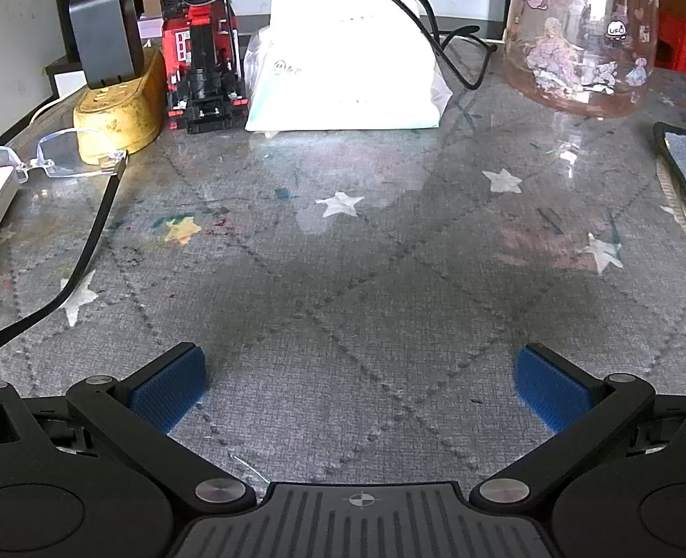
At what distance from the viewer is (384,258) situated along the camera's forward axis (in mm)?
189

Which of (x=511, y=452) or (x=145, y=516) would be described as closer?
(x=145, y=516)

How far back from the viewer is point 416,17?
9.44 inches

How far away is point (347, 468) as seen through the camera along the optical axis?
0.126 m

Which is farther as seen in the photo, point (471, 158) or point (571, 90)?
point (571, 90)

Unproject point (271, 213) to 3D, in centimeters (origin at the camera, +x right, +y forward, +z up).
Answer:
(-3.2, 21.4, 2.9)

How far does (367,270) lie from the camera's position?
185 millimetres

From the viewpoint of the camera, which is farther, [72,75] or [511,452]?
[72,75]

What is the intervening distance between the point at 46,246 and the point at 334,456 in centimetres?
17.0

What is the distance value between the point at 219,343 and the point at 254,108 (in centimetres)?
15.4

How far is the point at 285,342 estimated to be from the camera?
0.526 feet

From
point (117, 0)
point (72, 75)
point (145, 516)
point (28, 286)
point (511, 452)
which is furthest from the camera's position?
point (72, 75)

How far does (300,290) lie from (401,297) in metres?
0.037

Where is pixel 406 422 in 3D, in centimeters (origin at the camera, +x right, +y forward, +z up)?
(1.8, 13.7, -4.2)

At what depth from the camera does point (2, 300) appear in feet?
0.571

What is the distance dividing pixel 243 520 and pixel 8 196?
254 millimetres

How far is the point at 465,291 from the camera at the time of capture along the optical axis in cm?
17.5

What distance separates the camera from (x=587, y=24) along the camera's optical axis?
0.244 meters

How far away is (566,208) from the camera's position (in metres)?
0.211

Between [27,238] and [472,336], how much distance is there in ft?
0.693

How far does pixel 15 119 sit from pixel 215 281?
1.984m

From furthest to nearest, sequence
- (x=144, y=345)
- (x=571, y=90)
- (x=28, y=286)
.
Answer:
1. (x=571, y=90)
2. (x=28, y=286)
3. (x=144, y=345)

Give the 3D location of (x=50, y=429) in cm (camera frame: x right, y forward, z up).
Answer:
(-5.9, 8.1, -3.1)
